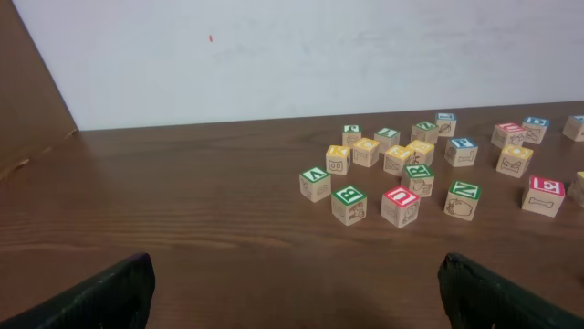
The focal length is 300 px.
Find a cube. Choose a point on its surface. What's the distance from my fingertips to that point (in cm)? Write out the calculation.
Where the fingertips would meet: pixel (291, 270), depth ≈ 9.5 cm
Cube: pixel (514, 158), depth ≈ 37.8 cm
Forward = object depth - fingertip depth = 37.8 - 9.5 = 28.3 cm
Right of the fingertips ≈ 28.4 cm
Down from the fingertips ≈ -4.2 cm
Distance = √(forward² + right² + down²) = √(28.3² + 28.4² + (-4.2)²) = 40.3 cm
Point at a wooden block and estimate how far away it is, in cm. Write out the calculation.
Pixel: (349, 199)
Edge pixels: (349, 185), (349, 224)
Size in the image = 224 - 185 = 39 px
True size ≈ 4.4 cm
Distance from the camera = focal length × true size / size in the image = 300 × 4.4 / 39 = 33.8 cm
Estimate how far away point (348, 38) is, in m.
0.538
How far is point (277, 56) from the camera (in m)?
0.561
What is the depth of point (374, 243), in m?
0.313
